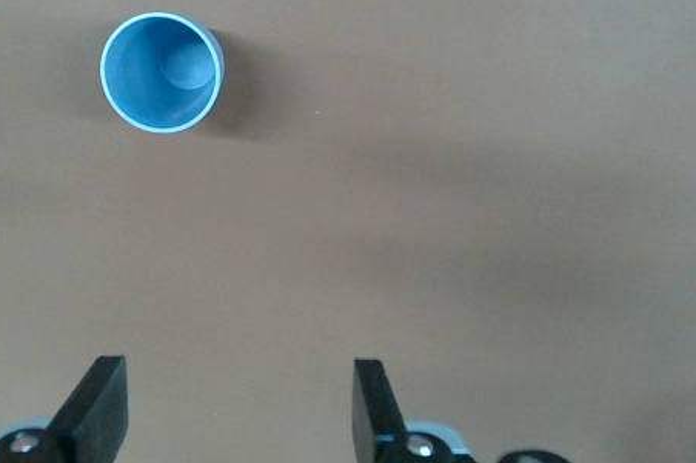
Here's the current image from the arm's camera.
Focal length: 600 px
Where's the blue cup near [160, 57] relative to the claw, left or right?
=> left
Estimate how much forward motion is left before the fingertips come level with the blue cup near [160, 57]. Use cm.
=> about 34.1 centimetres
